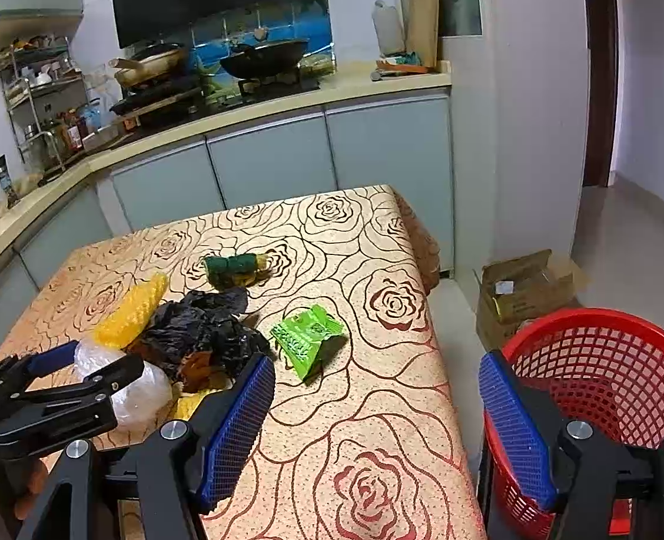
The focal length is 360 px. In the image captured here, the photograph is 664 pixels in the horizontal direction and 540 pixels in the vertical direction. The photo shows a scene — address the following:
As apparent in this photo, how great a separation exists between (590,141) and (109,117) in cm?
254.6

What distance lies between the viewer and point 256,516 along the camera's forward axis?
18.9cm

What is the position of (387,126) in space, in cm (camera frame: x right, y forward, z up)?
(15.9, 101.8, 43.0)

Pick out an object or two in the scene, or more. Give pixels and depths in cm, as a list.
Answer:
- dark wooden door (596, 35): 128.1 cm

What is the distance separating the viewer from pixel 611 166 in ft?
5.729

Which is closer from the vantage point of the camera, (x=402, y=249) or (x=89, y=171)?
(x=402, y=249)

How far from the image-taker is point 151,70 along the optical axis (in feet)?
3.281

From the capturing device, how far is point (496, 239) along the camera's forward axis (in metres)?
0.959

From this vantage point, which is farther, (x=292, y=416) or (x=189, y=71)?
(x=189, y=71)

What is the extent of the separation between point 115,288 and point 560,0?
1.103 meters

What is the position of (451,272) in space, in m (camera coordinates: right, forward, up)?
(0.462, 1.359, -0.009)

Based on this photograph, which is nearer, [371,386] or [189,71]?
[371,386]

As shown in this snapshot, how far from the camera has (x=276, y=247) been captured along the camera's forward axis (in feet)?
1.499

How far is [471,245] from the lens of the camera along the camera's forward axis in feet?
3.664

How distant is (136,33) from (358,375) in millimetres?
1582

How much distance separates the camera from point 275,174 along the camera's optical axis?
1.071m

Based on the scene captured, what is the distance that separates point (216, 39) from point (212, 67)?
12.9cm

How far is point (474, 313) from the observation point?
1211 mm
